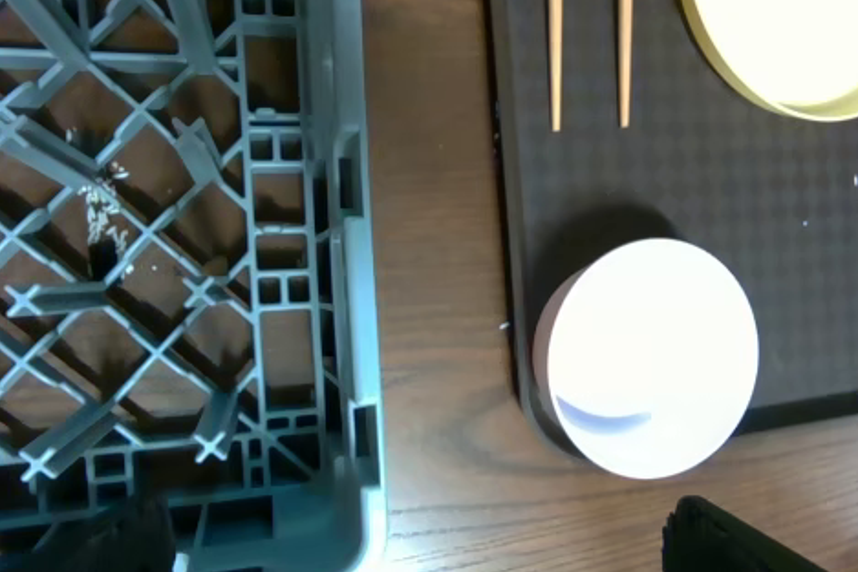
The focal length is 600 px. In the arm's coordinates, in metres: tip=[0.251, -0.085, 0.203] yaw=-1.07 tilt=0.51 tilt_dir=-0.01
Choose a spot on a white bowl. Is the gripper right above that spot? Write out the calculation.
White bowl: pixel (646, 333)
Where the gripper would land: (308, 374)
Error right in the image: about 0.188 m
Error up in the image: about 0.020 m
Image right, in the arm's axes = (cos(yaw), sin(yaw)) = (cos(-1.07), sin(-1.07)) = (0.480, -0.877)
Image up, in the arm's axes = (-sin(yaw), cos(yaw)) = (0.877, 0.480)
Move = error right * image right + error up * image up = 0.188 * (0.480, -0.877) + 0.020 * (0.877, 0.480) = (0.108, -0.155) m
Goal = tip + move = (0.251, -0.085) + (0.108, -0.155) = (0.359, -0.240) m
Distance to move = sqrt(0.108^2 + (-0.155)^2) = 0.189 m
Lined up (within 0.02 m)? 0.189 >= 0.02, so no
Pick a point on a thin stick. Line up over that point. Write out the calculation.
Thin stick: pixel (557, 64)
Where the gripper would land: (308, 374)
Error right in the image: about 0.131 m
Error up in the image: about 0.166 m
Image right, in the arm's axes = (cos(yaw), sin(yaw)) = (cos(-1.07), sin(-1.07)) = (0.480, -0.877)
Image up, in the arm's axes = (-sin(yaw), cos(yaw)) = (0.877, 0.480)
Move = error right * image right + error up * image up = 0.131 * (0.480, -0.877) + 0.166 * (0.877, 0.480) = (0.208, -0.035) m
Goal = tip + move = (0.251, -0.085) + (0.208, -0.035) = (0.459, -0.120) m
Distance to move = sqrt(0.208^2 + (-0.035)^2) = 0.211 m
Lined up before moving (within 0.02 m)? 0.211 >= 0.02, so no
